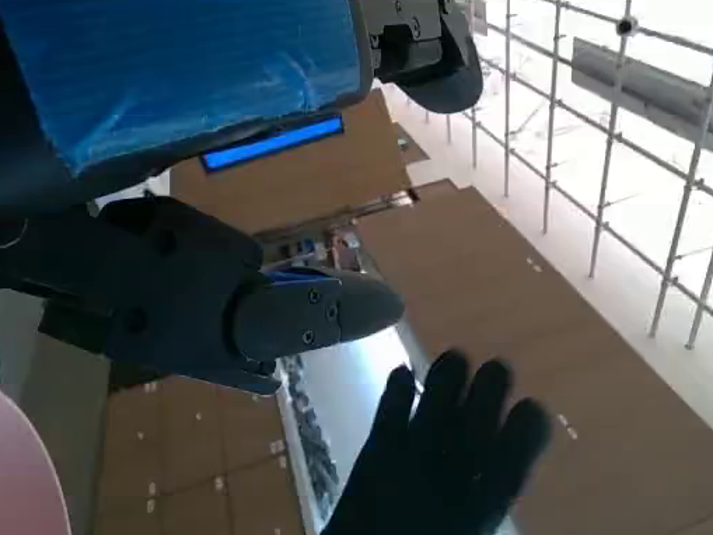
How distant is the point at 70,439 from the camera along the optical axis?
220.0 centimetres

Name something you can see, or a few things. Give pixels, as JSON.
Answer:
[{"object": "glove", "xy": [454, 488]}]

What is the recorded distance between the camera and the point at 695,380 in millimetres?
2666

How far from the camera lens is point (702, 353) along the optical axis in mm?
2758

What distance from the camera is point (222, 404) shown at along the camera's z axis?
2.484 meters

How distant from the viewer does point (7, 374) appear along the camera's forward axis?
1921mm

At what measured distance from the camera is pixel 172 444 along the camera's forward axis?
2360mm

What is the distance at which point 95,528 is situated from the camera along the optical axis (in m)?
2.131

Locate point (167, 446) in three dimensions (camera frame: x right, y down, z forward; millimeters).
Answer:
(-798, 754, 2357)

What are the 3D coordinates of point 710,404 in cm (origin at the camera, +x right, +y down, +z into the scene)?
(169.3, 65.3, 256.8)

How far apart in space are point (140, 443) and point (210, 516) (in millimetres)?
491

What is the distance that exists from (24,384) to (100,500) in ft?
1.881

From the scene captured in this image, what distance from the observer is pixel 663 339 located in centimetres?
286.7
